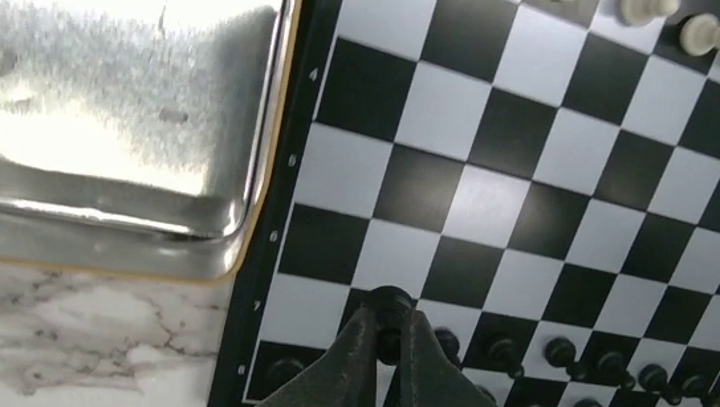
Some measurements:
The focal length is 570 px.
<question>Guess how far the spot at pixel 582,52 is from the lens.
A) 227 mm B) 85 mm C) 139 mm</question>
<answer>A</answer>
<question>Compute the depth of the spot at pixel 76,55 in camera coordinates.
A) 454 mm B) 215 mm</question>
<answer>B</answer>
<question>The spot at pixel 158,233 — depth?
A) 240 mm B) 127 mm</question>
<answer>A</answer>
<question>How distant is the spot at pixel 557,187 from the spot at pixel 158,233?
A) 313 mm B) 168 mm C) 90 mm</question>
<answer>B</answer>
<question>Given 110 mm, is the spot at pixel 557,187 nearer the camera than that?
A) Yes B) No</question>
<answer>B</answer>
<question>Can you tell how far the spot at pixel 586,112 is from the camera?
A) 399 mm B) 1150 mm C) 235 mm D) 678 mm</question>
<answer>C</answer>
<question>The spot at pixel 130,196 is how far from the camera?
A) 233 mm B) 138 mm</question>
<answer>A</answer>
